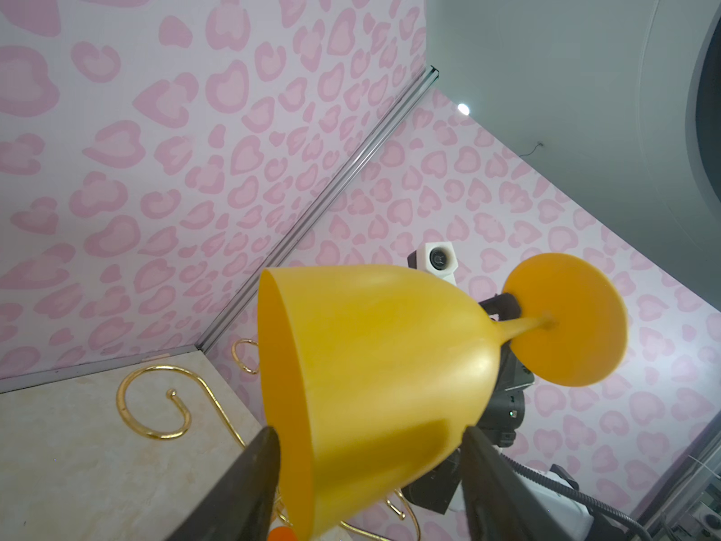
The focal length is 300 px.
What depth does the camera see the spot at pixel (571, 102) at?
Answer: Around 1.848 meters.
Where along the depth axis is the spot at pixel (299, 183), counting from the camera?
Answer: Around 0.729 meters.
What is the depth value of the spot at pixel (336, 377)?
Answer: Around 0.084 meters.
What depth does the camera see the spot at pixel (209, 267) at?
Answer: Around 0.674 meters.
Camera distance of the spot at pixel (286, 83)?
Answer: Around 0.516 meters.
